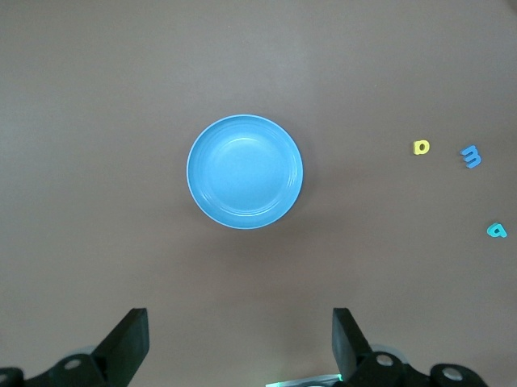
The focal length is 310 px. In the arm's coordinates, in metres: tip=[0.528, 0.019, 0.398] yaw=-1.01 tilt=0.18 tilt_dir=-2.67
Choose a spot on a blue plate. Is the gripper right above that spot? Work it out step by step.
Blue plate: pixel (245, 168)
Spot straight below the gripper: (258, 172)
Error right in the image ≈ -0.023 m
Error up in the image ≈ 0.007 m
Image right, in the arm's axes = (cos(yaw), sin(yaw)) = (cos(-1.01), sin(-1.01)) = (0.532, -0.847)
Image up, in the arm's axes = (-sin(yaw), cos(yaw)) = (0.847, 0.532)
Move = error right × image right + error up × image up = -0.023 × (0.532, -0.847) + 0.007 × (0.847, 0.532) = (-0.006, 0.023) m
Target = tip + move = (0.528, 0.019) + (-0.006, 0.023) = (0.522, 0.042) m
Distance to move = √((-0.006)² + 0.023²) = 0.024 m
Lined up (within 0.02 m)? 0.024 ≥ 0.02, so no
